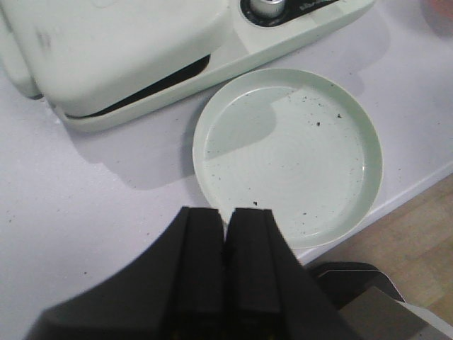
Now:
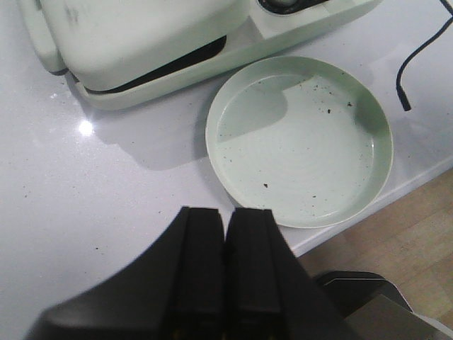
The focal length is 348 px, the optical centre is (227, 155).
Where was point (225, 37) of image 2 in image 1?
[208, 55]
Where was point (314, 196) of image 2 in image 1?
[304, 213]
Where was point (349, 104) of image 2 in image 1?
[338, 116]
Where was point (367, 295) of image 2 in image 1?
[360, 286]
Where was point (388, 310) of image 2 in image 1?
[380, 303]
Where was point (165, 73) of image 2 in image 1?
[148, 94]
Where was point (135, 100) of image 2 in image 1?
[118, 121]
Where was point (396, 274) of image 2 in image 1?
[388, 264]
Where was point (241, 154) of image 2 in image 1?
[230, 171]
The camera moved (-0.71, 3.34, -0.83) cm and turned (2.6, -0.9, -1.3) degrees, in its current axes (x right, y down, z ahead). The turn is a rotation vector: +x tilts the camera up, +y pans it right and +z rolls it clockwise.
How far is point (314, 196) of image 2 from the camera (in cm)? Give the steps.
Same point in image 1: (304, 213)
Lens distortion: small
Without the rotation = (304, 213) rotated by (-2.6, 0.9, 1.3) degrees = (309, 231)
Parallax in y = 231 - 196 = 35 px
Pixels from centre = 231 - 155 = 76 px
Depth = (focal length * move down - pixels from centre * move ahead) / parallax = (348 * 3.34 - 76 * (-0.83)) / 35 = (1162.32 - (-63.08)) / 35 = 1225.4 / 35 = 35.0 cm
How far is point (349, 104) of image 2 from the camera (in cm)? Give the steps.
Same point in image 1: (338, 116)
Lens distortion: small
Without the rotation = (338, 116) rotated by (-2.6, 0.9, 1.3) degrees = (344, 134)
Parallax in y = 134 - 104 = 30 px
Pixels from centre = 134 - 155 = -21 px
Depth = (focal length * move down - pixels from centre * move ahead) / parallax = (348 * 3.34 - (-21) * (-0.83)) / 30 = (1162.32 - 17.43) / 30 = 1144.89 / 30 = 38.2 cm
